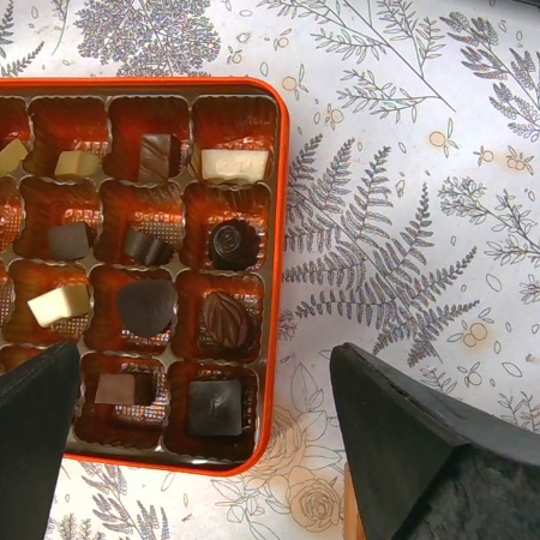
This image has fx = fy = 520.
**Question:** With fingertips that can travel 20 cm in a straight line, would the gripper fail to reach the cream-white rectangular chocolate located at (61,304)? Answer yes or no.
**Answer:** no

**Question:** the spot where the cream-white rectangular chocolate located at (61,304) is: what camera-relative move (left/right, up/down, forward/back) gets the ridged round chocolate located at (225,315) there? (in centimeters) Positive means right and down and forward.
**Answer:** -8.4, -0.6, -0.6

